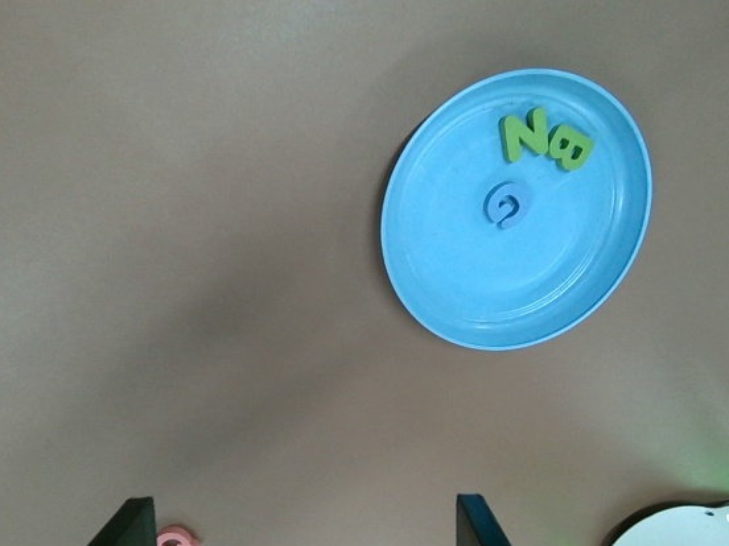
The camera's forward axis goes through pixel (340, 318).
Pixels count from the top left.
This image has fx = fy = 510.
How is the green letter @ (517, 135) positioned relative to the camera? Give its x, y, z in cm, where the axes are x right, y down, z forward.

(12.1, -12.6, 34.8)

